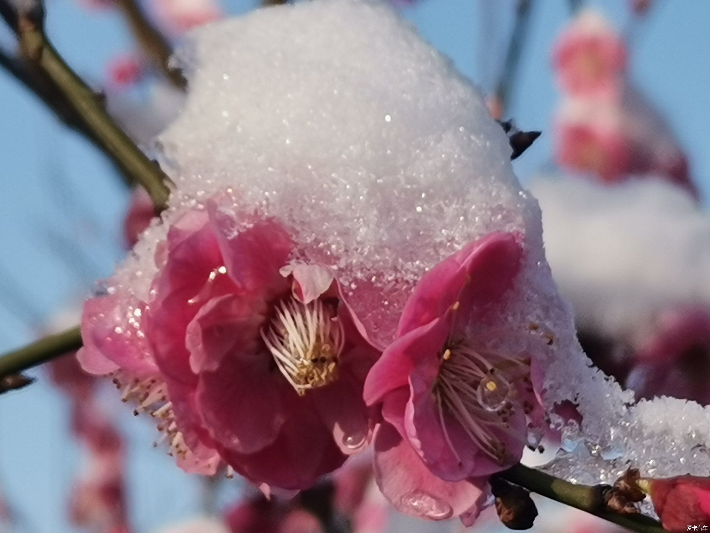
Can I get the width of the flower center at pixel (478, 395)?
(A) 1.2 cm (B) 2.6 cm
A
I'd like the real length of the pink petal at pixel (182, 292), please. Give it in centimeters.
1.6 cm
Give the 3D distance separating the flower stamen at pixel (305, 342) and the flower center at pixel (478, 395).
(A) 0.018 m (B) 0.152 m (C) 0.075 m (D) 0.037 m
A
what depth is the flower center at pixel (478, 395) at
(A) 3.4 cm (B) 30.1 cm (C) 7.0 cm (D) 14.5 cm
D
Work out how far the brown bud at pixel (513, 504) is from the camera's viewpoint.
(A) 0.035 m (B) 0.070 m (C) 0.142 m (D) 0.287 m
C
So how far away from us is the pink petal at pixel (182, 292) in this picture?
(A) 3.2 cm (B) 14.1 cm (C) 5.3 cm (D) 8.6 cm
B
